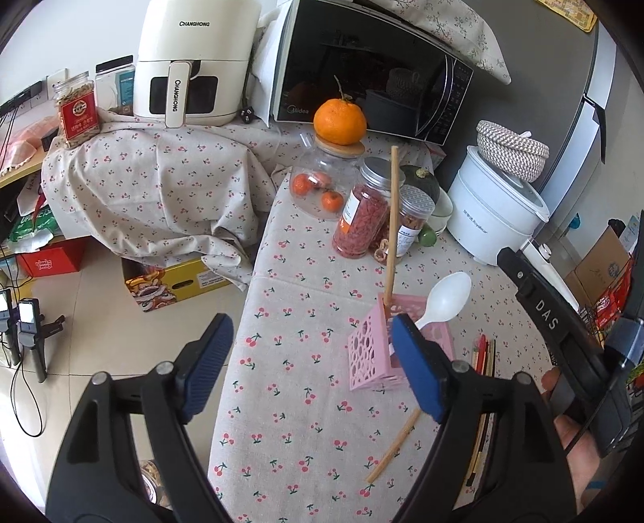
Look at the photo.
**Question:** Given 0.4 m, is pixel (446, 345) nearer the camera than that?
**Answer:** Yes.

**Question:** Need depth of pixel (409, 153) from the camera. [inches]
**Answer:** I'd say 23.3 in.

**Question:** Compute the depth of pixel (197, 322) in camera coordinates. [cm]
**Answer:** I'd estimate 55.9 cm.

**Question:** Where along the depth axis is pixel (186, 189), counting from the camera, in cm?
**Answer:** Estimated at 42.1 cm.

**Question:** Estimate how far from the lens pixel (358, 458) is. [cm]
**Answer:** I'd say 18.6 cm.

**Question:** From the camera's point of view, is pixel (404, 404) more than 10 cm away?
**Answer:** Yes.

